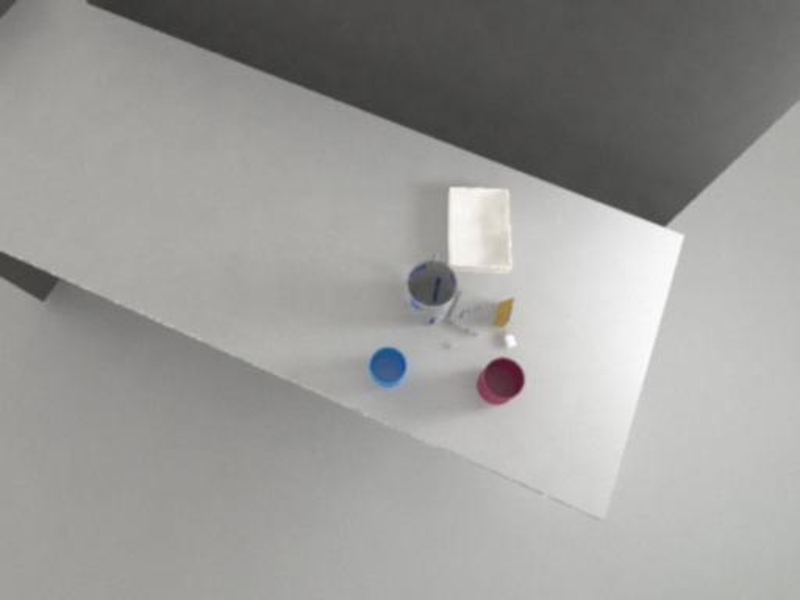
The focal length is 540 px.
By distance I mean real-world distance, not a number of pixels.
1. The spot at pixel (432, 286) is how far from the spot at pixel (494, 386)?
~25 cm
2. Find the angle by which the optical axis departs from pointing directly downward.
~20 deg
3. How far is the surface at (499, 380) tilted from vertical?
~90 deg
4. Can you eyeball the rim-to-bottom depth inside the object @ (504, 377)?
~7 cm
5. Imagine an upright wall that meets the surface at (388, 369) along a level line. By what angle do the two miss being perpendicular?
~0 deg
